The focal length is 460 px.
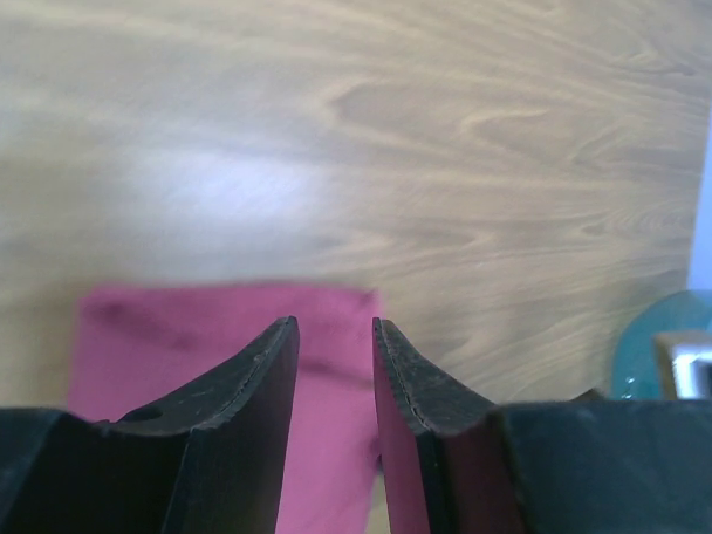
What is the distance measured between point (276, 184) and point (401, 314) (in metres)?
0.11

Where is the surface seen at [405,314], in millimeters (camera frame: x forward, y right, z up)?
(286, 31, -30)

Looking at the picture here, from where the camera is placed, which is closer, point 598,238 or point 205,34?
point 205,34

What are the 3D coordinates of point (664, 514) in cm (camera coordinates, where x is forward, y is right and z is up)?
(2.9, 2.0, -1.6)

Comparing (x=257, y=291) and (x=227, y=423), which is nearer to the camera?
(x=227, y=423)

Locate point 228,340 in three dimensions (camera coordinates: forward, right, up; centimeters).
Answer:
(20.2, -5.6, -3.2)

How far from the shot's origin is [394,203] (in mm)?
268

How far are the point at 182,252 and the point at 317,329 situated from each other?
0.245 ft

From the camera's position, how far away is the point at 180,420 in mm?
67

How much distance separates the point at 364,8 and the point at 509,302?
227 mm

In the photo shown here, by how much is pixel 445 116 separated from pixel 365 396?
17.4cm

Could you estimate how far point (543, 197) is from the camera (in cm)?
36.1

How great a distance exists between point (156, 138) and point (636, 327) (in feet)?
1.59

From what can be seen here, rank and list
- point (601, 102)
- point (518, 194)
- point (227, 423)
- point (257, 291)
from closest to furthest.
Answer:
point (227, 423) → point (257, 291) → point (518, 194) → point (601, 102)

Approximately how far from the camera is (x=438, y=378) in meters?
0.09

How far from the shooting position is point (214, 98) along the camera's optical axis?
19.9 cm

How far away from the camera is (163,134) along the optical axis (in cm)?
18.8

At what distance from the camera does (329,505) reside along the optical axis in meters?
0.23

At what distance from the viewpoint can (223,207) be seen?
207mm

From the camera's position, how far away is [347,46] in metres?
0.23

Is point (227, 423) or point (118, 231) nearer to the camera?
point (227, 423)

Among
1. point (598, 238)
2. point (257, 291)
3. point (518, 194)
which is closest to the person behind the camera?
point (257, 291)

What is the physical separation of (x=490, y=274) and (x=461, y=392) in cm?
26.1
